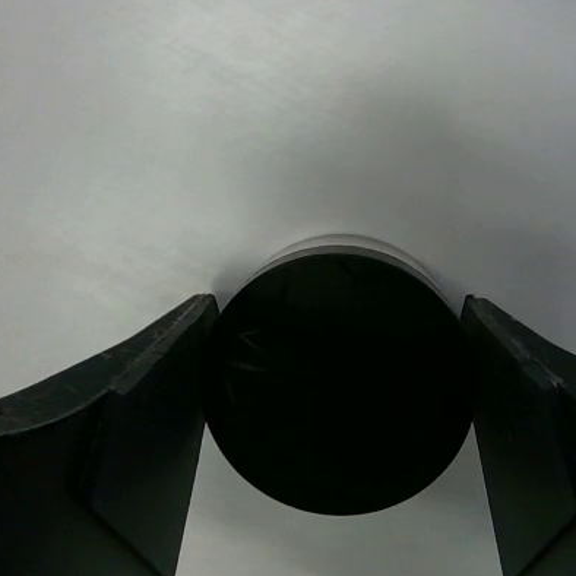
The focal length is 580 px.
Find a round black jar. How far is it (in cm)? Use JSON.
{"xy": [342, 385], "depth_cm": 12.2}
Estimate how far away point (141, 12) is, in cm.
14.3
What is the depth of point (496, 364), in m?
0.113
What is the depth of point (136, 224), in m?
0.151
